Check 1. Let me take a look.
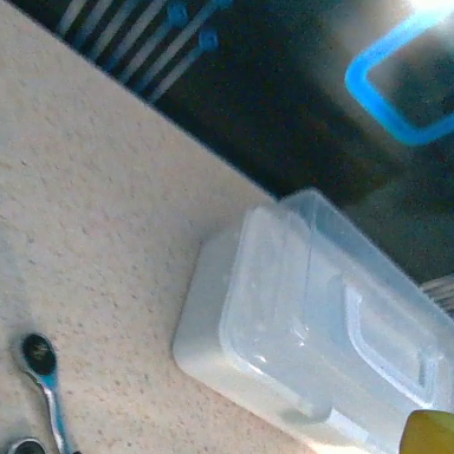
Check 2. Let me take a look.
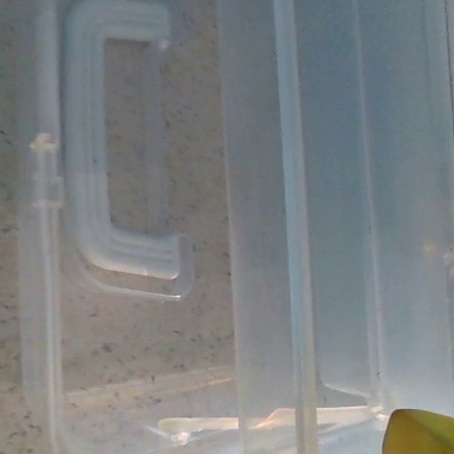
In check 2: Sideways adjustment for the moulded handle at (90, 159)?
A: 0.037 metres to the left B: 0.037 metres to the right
A

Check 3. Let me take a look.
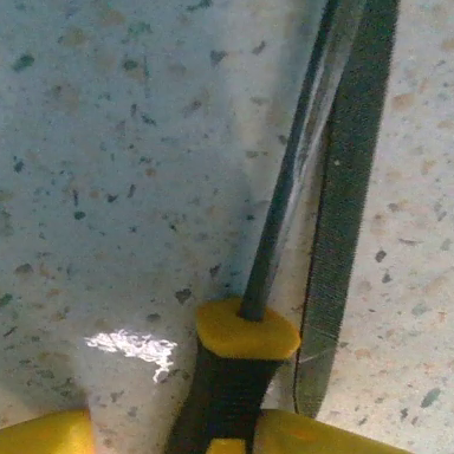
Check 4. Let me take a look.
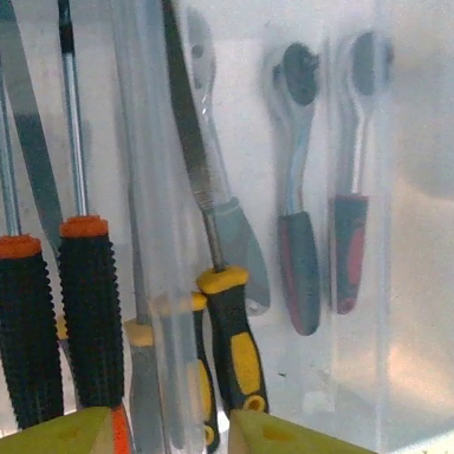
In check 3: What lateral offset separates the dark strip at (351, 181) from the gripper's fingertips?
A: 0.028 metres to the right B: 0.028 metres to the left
A

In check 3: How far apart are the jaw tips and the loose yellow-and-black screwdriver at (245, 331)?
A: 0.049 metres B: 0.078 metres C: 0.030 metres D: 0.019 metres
C

